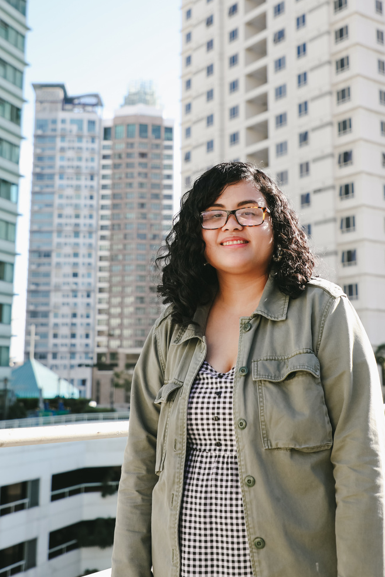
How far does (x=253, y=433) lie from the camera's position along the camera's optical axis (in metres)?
1.34

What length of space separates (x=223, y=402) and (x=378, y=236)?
2874 cm

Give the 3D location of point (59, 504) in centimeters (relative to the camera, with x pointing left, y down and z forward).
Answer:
(267, 433, 1076)

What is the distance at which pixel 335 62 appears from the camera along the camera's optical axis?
1161 inches

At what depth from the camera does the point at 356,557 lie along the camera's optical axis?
4.02ft

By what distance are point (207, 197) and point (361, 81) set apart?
30132 mm

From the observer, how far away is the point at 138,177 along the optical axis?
7688 centimetres

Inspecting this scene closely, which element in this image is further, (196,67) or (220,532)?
(196,67)

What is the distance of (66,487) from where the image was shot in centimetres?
972

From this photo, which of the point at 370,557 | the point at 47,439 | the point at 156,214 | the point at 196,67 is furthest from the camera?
the point at 156,214

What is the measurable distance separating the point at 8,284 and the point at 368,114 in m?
20.8

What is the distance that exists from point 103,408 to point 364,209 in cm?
2148

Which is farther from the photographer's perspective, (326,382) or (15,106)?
(15,106)

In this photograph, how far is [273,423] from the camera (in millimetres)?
1330

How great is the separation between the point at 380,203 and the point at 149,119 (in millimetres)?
57411

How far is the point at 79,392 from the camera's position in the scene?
231 feet

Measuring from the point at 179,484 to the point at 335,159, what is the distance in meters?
29.9

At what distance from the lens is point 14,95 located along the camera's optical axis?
27.3 meters

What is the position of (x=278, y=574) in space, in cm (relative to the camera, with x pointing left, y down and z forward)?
(-21, 68, 128)

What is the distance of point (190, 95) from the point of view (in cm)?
3680

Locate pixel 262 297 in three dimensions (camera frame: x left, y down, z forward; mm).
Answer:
(-200, 25, 1515)

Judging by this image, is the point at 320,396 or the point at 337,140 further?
the point at 337,140

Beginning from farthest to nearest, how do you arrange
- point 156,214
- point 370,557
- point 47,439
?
point 156,214
point 47,439
point 370,557
